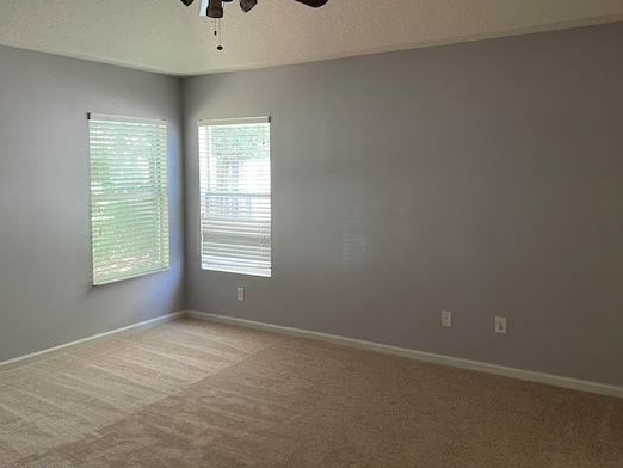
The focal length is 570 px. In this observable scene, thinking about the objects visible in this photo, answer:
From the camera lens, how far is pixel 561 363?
158 inches

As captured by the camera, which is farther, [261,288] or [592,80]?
[261,288]

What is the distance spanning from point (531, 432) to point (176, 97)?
4302mm

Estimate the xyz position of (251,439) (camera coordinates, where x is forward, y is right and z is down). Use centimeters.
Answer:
(328, -34, 117)

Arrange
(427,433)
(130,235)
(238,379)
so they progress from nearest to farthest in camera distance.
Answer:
(427,433) → (238,379) → (130,235)

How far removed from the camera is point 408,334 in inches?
183

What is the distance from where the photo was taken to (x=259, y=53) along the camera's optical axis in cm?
472

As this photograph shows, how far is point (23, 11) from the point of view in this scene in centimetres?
367

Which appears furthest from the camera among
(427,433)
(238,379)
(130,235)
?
(130,235)

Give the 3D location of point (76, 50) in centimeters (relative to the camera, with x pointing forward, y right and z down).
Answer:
(443, -184, -144)

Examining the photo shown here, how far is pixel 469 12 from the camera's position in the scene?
12.0 feet

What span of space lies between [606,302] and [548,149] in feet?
3.60

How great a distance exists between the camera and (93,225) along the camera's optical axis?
4.92m

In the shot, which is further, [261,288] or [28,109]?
[261,288]

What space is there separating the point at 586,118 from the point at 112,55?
3.65 metres

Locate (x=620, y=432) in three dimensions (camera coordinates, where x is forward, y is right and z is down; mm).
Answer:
(3350, 1798, 1157)

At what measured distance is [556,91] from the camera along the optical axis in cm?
384

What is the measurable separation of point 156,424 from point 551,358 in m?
2.71

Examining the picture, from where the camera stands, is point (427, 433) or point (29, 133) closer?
point (427, 433)

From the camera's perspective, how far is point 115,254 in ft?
16.9

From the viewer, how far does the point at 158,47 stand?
4647 millimetres

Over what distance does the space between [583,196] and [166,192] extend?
12.2ft

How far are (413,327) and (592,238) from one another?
59.5 inches
